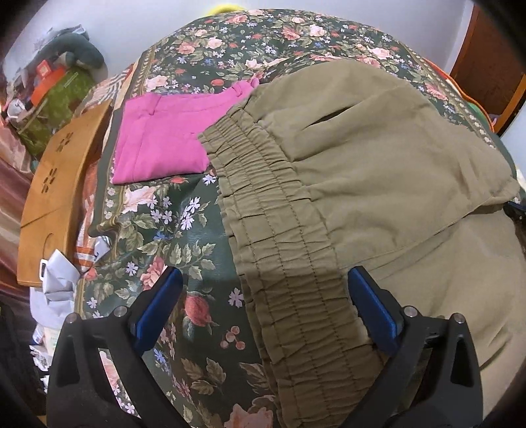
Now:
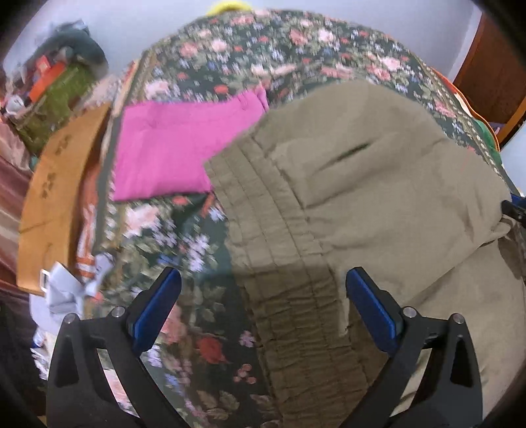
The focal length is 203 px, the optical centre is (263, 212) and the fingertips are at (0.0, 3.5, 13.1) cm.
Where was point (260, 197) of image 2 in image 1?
[249, 154]
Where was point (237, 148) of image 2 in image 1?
[228, 118]
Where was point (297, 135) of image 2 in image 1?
[285, 104]
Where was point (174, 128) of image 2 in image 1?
[171, 116]
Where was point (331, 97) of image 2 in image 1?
[316, 71]
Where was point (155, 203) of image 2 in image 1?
[153, 184]
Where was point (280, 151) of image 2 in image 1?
[270, 119]
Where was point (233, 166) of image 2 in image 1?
[224, 132]
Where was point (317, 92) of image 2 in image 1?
[303, 69]
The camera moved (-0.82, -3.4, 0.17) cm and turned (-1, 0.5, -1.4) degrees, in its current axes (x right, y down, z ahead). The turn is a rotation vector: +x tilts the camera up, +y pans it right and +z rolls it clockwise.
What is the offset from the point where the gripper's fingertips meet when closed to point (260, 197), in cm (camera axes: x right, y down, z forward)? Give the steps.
Same point in image 1: (249, 154)
Lens distortion: small
With the camera's turn undone = (249, 154) rotated by (1, -0.5, 1.4) degrees = (249, 150)
Shift in y = 150 - 197 = -47 px
Pixels from centre = 150 - 212 = -62 px
Depth = (focal length * move down - pixels from centre * move ahead) / shift = (203 * (-3.4) - (-62) * 0.17) / (-47) = (-690.2 - (-10.54)) / (-47) = -679.66 / (-47) = 14.5 cm
Right of the camera = (x - centre x) * depth / focal length = (260 - 263) * 14.5 / 203 = -0.2 cm
Down from the camera = (y - centre y) * depth / focal length = (197 - 212) * 14.5 / 203 = -1.1 cm
From the fingertips = (right, down, depth) - fingertips = (-0.2, -1.1, 14.5) - (0.0, 3.5, 13.1) = (-0.2, -4.6, 1.4) cm
Would the fingertips close on that exact spot? no
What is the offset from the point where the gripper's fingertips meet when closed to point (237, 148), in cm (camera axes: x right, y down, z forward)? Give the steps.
Same point in image 1: (228, 118)
Lens distortion: too large to triangulate
Estimated depth ≈ 16.4 cm
Right of the camera ≈ -2.2 cm
Down from the camera ≈ -5.4 cm
From the fingertips = (right, down, depth) - fingertips = (-2.2, -5.4, 16.4) - (0.0, 3.5, 13.1) = (-2.2, -8.9, 3.3) cm
Would the fingertips close on that exact spot? no
